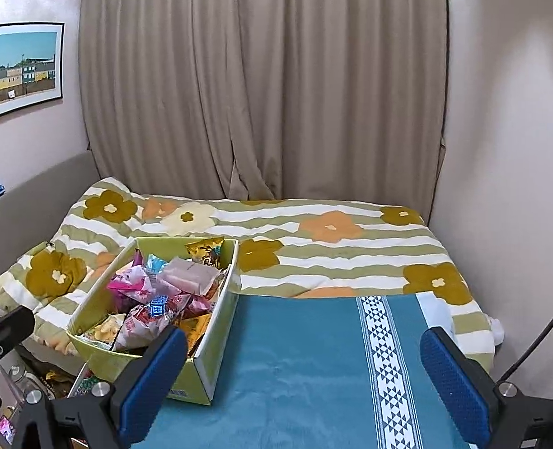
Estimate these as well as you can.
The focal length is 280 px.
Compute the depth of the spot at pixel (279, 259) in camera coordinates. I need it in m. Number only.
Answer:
1.027
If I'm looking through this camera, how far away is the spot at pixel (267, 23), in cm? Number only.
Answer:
113.9
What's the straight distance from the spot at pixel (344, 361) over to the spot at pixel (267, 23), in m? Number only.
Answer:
1.462
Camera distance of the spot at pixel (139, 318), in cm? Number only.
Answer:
33.5
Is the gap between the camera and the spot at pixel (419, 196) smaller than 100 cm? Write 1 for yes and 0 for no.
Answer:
0
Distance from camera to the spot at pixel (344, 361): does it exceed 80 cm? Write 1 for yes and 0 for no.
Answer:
0
